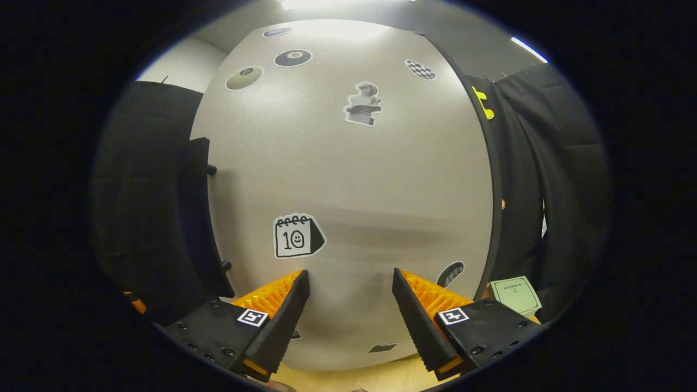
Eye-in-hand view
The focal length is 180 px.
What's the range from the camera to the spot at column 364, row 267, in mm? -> 150 mm
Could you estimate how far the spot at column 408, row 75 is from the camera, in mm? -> 169 mm
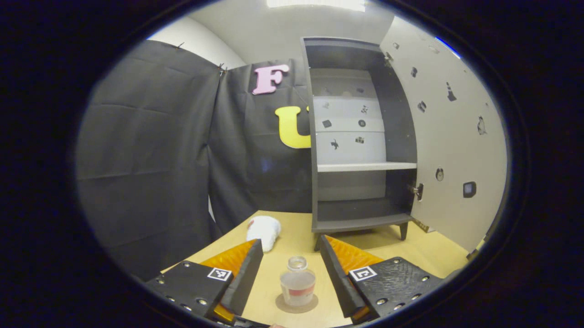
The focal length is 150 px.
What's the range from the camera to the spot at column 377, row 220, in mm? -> 393 mm
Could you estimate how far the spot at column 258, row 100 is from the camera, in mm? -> 961 mm
